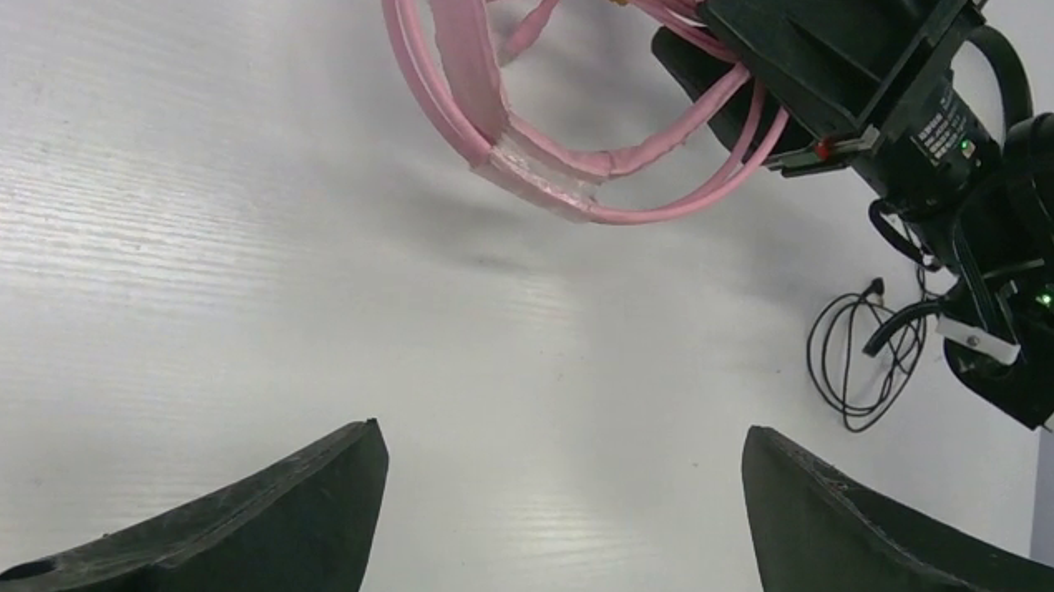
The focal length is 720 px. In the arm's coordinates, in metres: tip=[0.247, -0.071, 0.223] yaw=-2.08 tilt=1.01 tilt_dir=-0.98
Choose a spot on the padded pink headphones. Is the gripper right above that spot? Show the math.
Padded pink headphones: at (551, 174)
Where the gripper would land: (302, 378)
Error right in the picture ≈ 0.068 m
Error up in the picture ≈ 0.083 m
Picture right, in the arm's axes = (cos(yaw), sin(yaw)) = (cos(-2.08), sin(-2.08)) = (-0.487, -0.873)
Picture up, in the arm's axes = (-sin(yaw), cos(yaw)) = (0.873, -0.487)
Move = error right * picture right + error up * picture up = 0.068 * (-0.487, -0.873) + 0.083 * (0.873, -0.487) = (0.039, -0.100) m
New position = tip + move = (0.247, -0.071) + (0.039, -0.100) = (0.286, -0.171) m
Distance to move = sqrt(0.039^2 + (-0.100)^2) = 0.107 m
Lined up (within 0.02 m)? 0.107 >= 0.02, so no
